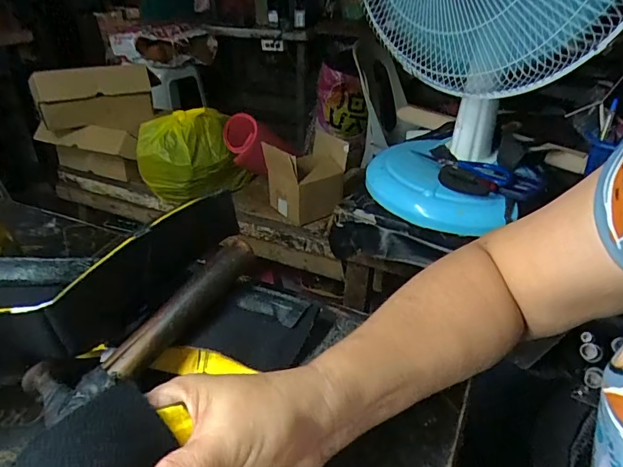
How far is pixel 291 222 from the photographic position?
101.7 centimetres

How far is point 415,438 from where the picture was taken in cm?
29.4

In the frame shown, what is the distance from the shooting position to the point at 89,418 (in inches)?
7.72

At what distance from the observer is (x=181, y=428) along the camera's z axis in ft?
0.700

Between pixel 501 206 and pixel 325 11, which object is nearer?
pixel 501 206

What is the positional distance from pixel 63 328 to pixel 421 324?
0.238m

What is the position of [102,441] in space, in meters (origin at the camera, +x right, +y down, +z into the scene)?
(-0.091, 0.090, 0.193)

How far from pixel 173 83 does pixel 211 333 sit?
83.45 inches

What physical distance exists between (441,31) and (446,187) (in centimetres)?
22.8

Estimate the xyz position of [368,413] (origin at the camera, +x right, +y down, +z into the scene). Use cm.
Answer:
(3.4, 10.6, 26.1)

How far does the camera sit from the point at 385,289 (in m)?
0.925

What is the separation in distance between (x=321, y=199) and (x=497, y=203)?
427 mm

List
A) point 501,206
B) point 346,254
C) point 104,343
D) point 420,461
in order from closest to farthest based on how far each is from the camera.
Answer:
point 420,461, point 104,343, point 501,206, point 346,254

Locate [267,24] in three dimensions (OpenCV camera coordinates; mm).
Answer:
(-192, -906, 1914)

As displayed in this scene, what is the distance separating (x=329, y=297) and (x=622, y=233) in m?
0.874

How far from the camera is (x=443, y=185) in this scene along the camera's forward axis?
0.680 meters

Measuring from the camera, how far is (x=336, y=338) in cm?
36.9

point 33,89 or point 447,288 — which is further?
point 33,89

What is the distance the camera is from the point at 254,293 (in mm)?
372

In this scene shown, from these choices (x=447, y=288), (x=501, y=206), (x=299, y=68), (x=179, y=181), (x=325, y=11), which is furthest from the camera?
(x=299, y=68)

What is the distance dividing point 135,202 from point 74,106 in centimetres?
28.6

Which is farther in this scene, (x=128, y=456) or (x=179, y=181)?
(x=179, y=181)

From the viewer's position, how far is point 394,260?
679mm
